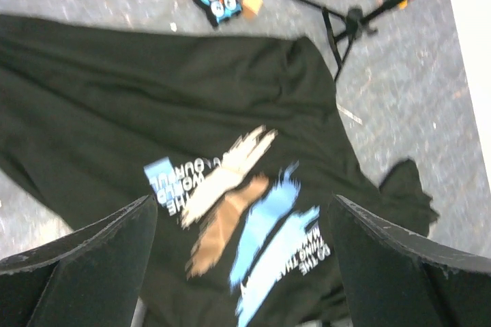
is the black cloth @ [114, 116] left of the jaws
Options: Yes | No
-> Yes
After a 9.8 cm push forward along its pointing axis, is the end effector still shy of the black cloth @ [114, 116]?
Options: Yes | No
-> Yes
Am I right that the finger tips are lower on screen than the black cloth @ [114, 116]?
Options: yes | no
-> yes
